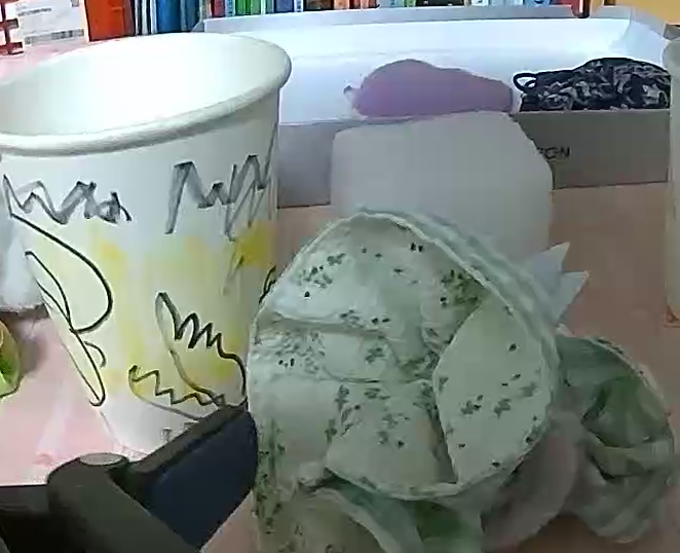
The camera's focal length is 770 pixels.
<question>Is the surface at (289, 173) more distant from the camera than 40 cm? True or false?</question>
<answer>False</answer>
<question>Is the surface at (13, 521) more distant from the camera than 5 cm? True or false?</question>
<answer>True</answer>
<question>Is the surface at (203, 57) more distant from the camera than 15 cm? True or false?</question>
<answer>True</answer>
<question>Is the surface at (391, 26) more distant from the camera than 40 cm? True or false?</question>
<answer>True</answer>
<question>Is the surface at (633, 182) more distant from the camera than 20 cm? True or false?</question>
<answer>True</answer>
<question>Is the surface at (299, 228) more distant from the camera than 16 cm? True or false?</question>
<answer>True</answer>
